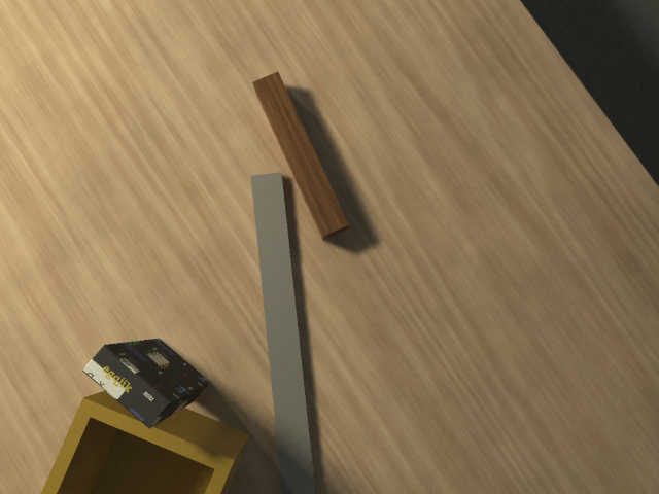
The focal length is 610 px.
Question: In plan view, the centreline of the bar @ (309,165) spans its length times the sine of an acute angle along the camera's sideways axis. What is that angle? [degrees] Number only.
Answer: 25

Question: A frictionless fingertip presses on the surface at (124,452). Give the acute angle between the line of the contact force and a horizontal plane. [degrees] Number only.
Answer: 90

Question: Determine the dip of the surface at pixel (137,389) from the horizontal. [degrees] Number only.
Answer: 0

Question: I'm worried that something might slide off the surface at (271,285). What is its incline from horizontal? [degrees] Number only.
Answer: 0

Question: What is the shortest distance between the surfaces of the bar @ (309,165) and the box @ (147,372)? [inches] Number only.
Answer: 5.1

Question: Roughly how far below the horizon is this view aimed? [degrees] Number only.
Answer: 83

